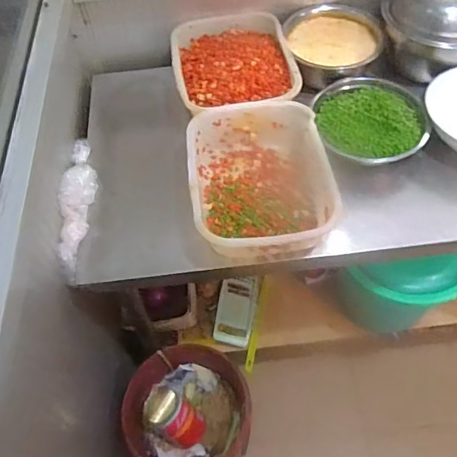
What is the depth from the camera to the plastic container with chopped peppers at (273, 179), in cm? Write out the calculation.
Edge pixels: (268, 101), (268, 258)
Actual size parallel to the image plane ≈ 30.6 cm
Size in the image = 258 - 101 = 157 px
Focal length ≈ 480 px
Distance = focal length × actual size / size in the image = 480 × 30.6 / 157 = 93.6 cm
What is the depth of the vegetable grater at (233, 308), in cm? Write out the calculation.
Edge pixels: (247, 276), (233, 346)
Actual size parallel to the image plane ≈ 21.0 cm
Size in the image = √((247 - 233)² + (346 - 276)²) = 71 px
Distance = focal length × actual size / size in the image = 480 × 21.0 / 71 = 142.0 cm
